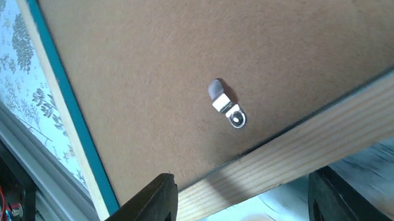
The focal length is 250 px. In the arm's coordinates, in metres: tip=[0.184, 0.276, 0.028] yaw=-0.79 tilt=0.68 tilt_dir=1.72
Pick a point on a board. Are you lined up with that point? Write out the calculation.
Board: at (212, 27)
Where the gripper would land if lowered vertically: (242, 179)
Offset right in the picture ≈ -0.020 m
Offset up in the picture ≈ 0.066 m
Picture right, in the arm's axes = (cos(yaw), sin(yaw)) = (cos(-0.79), sin(-0.79)) = (0.704, -0.710)
Picture up, in the arm's axes = (-sin(yaw), cos(yaw)) = (0.710, 0.704)
Move = offset right × picture right + offset up × picture up = -0.020 × (0.704, -0.710) + 0.066 × (0.710, 0.704) = (0.033, 0.061) m
Target = tip + move = (0.184, 0.276) + (0.033, 0.061) = (0.217, 0.337) m
Length of the move = √(0.033² + 0.061²) = 0.069 m
Lined up (within 0.02 m)? 0.069 ≥ 0.02, so no
